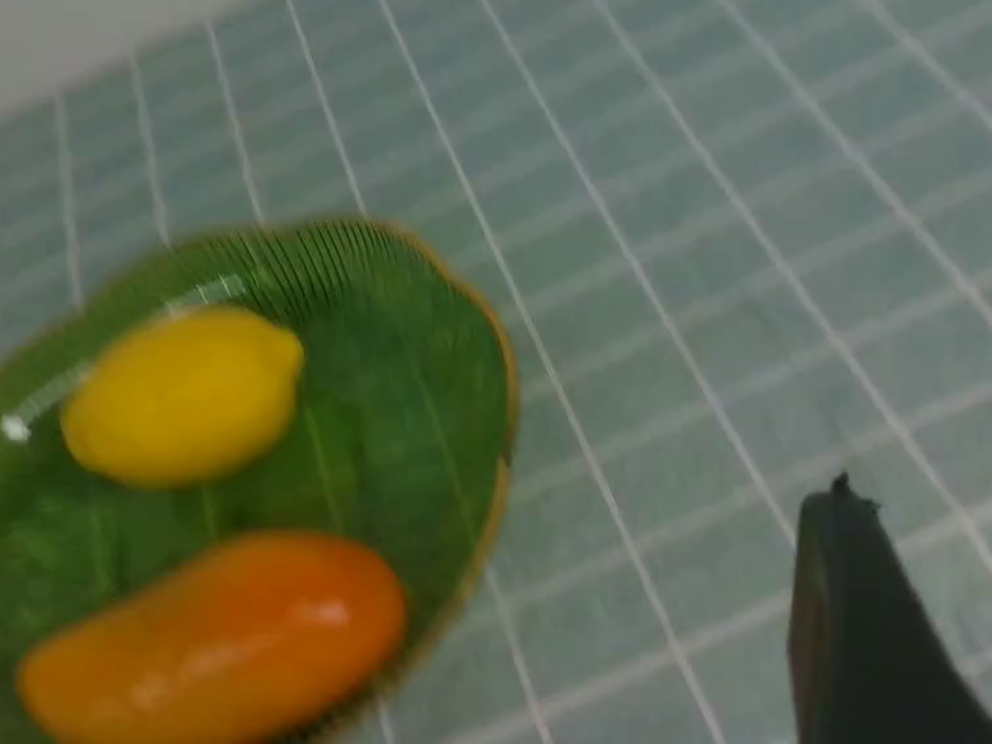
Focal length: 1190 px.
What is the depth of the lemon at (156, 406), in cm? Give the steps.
True size ≈ 9.2 cm
Edges: (63, 431), (301, 369)
Apparent size = √((301 − 63)² + (431 − 369)²) = 246 px
Distance = focal length × true size ÷ apparent size = 1190 × 9.2 ÷ 246 = 44.5 cm
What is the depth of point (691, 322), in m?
0.44
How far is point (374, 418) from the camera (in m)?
0.47
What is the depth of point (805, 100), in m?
0.48
